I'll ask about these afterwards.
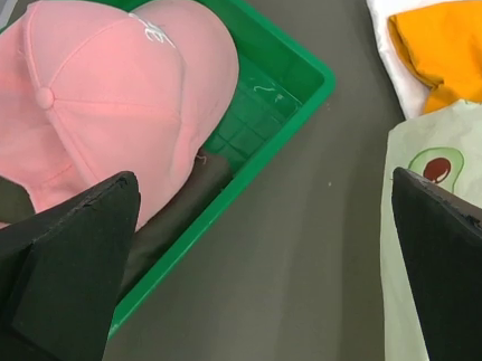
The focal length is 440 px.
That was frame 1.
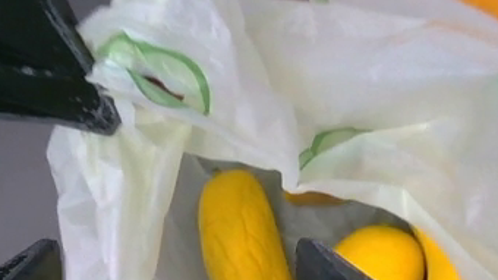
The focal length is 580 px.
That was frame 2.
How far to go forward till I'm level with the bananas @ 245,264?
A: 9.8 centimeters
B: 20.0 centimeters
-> A
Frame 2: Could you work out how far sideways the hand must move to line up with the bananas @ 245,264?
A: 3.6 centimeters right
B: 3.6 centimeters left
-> A
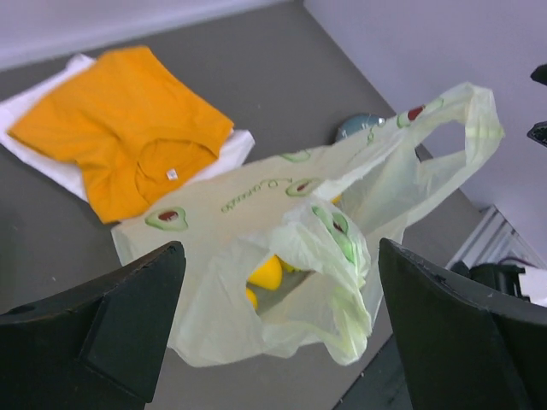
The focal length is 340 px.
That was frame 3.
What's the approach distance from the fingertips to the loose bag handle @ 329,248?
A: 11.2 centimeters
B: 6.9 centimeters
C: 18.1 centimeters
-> B
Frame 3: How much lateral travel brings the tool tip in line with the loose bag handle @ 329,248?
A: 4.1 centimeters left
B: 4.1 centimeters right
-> B
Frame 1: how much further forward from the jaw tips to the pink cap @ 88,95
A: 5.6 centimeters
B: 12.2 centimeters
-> B
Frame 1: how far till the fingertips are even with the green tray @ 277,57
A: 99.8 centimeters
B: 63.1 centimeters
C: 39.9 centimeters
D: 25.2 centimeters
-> D
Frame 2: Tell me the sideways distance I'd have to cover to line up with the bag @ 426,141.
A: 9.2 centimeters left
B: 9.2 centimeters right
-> B
